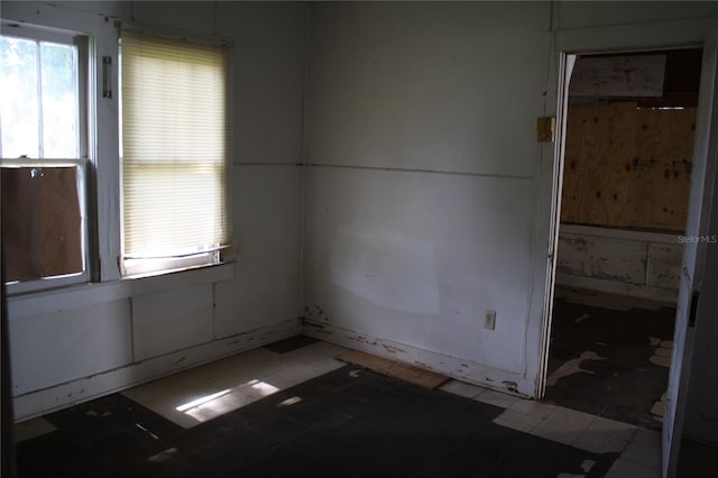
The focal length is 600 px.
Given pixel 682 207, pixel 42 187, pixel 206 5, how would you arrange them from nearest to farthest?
pixel 42 187 < pixel 206 5 < pixel 682 207

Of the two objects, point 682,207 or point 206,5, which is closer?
point 206,5

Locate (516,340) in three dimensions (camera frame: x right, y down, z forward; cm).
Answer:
(102, 66, 385)

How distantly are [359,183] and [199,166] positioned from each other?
1.19m

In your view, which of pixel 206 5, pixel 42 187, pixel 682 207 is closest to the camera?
pixel 42 187

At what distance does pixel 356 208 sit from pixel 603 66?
2.63 metres

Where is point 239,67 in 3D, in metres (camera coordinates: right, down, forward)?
(-0.85, -1.21, 4.23)

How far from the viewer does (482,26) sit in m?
3.83

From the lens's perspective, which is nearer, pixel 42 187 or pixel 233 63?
pixel 42 187

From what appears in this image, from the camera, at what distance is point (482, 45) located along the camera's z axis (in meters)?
3.84

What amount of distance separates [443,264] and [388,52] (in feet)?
5.12

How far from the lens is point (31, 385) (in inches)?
129

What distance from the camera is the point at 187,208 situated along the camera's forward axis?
4.00m

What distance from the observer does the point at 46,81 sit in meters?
3.23

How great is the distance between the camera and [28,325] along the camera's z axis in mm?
3230

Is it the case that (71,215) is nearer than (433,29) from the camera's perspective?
Yes

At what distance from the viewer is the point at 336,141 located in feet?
15.1

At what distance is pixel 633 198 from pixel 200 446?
5.39 meters

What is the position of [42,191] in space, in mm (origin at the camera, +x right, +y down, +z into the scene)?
(-1716, -258, 3232)

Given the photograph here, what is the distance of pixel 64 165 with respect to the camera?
3342mm

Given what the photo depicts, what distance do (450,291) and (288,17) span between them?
2.39 metres

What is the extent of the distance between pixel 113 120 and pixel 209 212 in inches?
35.8

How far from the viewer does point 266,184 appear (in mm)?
4535
